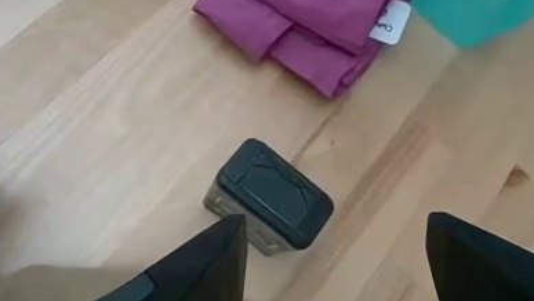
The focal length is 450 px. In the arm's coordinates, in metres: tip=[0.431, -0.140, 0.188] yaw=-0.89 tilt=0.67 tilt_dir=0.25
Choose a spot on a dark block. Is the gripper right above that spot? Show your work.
Dark block: at (268, 193)
Where the gripper would land: (213, 259)
Offset right in the image ≈ 0.013 m
Offset up in the image ≈ 0.029 m
Image right, in the arm's axes = (cos(yaw), sin(yaw)) = (cos(-0.89), sin(-0.89)) = (0.629, -0.777)
Image up, in the arm's axes = (-sin(yaw), cos(yaw)) = (0.777, 0.629)
Move = offset right * image right + offset up * image up = 0.013 * (0.629, -0.777) + 0.029 * (0.777, 0.629) = (0.031, 0.008) m
New position = tip + move = (0.431, -0.140) + (0.031, 0.008) = (0.462, -0.132) m
Distance to move = sqrt(0.031^2 + 0.008^2) = 0.032 m
Lined up (within 0.02 m)? 0.032 >= 0.02, so no
